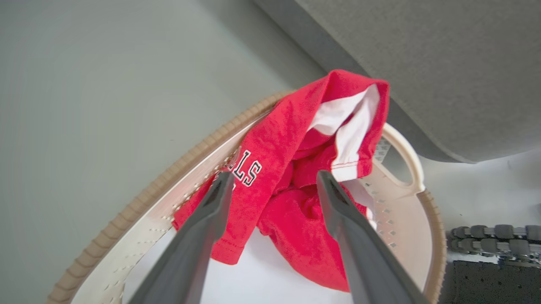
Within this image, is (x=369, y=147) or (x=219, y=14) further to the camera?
(x=219, y=14)

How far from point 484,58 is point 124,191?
435mm

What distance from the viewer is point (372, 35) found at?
0.243 m

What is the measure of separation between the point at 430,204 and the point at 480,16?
18.3cm

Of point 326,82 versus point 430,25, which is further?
point 430,25

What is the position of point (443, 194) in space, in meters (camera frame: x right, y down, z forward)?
(0.371, 0.069, 0.430)

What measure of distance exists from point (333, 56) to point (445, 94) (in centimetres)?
15.1

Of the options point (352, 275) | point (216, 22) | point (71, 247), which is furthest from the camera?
point (216, 22)

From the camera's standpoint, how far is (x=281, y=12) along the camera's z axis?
299mm

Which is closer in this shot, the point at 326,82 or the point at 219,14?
the point at 326,82

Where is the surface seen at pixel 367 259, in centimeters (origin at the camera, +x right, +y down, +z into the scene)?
(3.0, 3.1, 6.4)

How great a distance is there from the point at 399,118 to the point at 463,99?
0.080 meters

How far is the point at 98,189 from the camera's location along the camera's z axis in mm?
250

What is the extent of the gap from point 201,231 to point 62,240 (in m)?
0.274

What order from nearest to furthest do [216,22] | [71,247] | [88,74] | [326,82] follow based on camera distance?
[326,82] < [71,247] < [88,74] < [216,22]

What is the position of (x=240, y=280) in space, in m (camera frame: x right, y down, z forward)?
(-0.032, 0.127, 0.218)

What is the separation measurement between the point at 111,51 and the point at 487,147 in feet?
1.813

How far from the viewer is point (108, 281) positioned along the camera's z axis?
0.143m

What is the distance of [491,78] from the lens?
203mm

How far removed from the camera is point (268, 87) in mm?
370

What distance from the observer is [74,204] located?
9.36 inches

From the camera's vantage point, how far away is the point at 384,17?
22.3 cm

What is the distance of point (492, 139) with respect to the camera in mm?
247
